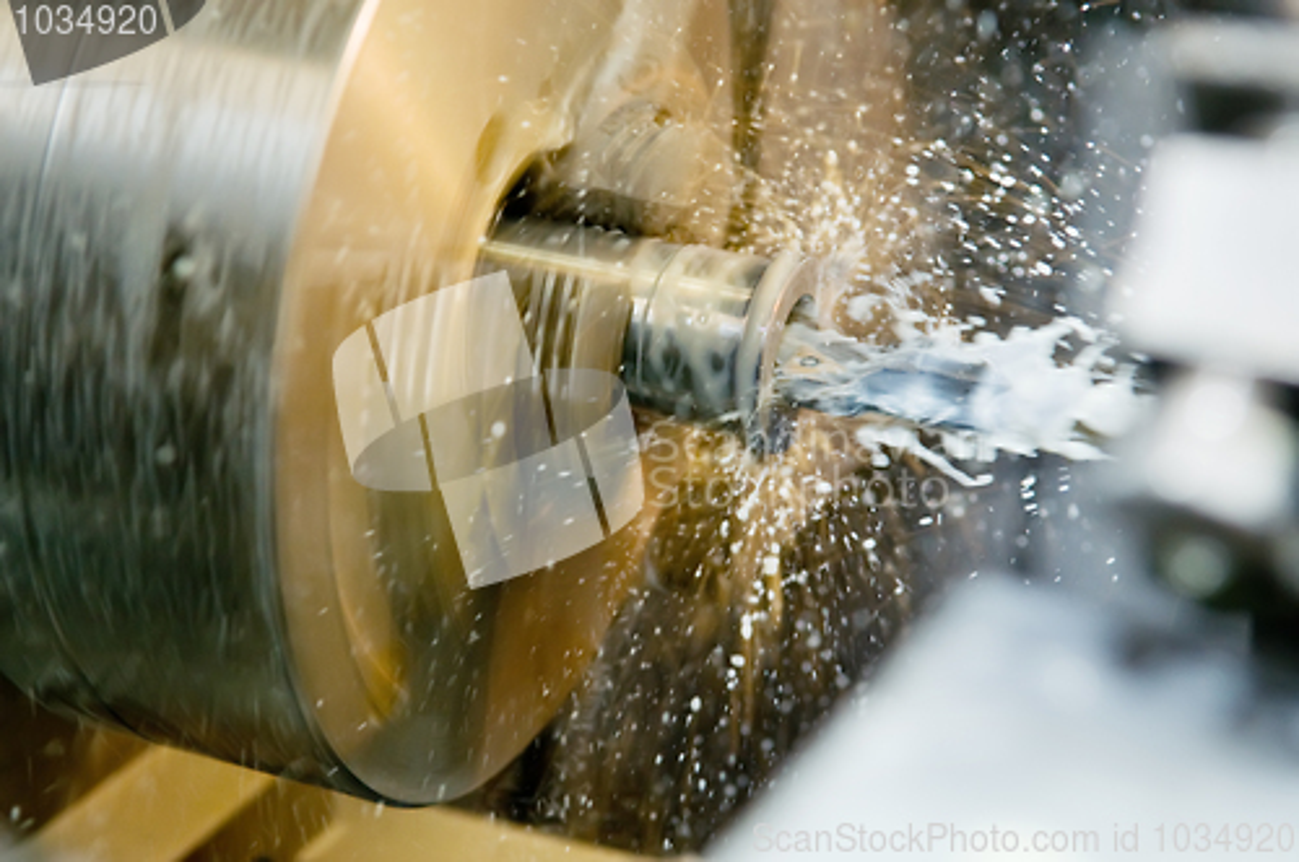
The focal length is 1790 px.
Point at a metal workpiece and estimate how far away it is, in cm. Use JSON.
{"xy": [661, 312], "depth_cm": 43.5}
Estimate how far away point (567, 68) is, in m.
0.428
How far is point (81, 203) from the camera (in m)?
0.376
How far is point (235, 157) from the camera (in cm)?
36.7
